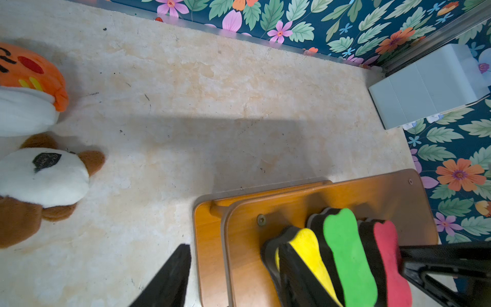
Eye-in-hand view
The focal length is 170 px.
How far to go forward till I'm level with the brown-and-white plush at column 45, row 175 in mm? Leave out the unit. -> 82
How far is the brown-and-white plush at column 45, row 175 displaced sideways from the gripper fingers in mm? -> left 193
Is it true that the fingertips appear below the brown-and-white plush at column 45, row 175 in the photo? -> yes
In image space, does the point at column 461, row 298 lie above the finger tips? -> no
